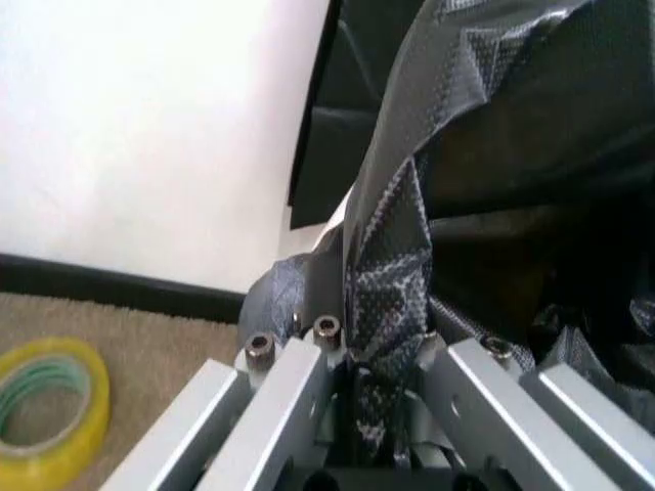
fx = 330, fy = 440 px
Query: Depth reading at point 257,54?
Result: 33cm
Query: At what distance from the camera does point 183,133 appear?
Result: 36cm
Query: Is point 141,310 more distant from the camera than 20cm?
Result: yes
